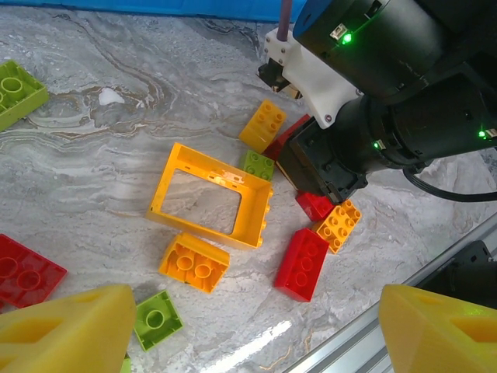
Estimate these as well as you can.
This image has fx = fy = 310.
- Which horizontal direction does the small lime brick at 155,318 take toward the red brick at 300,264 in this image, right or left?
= right
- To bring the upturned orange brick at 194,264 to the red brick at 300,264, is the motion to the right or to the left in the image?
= right
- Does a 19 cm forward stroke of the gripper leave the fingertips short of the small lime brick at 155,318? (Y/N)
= N
